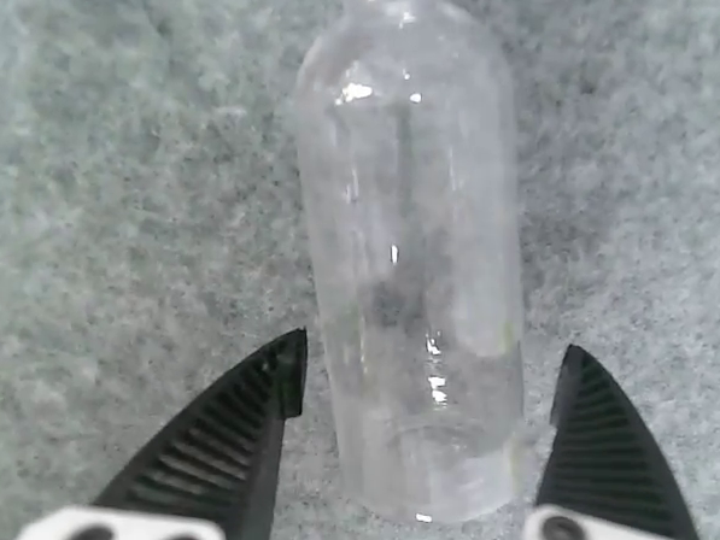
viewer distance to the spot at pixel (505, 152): 5 in
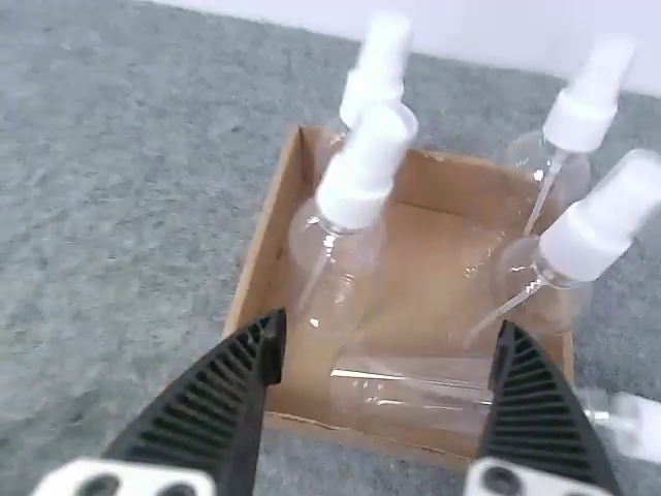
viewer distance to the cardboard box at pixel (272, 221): 12 in
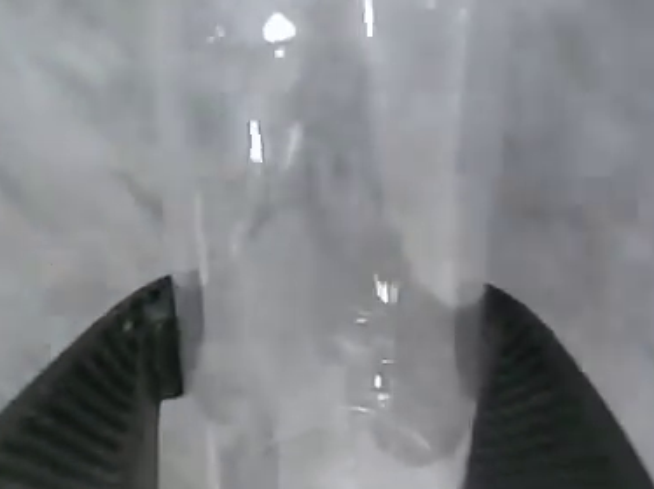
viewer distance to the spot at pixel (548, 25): 5 in
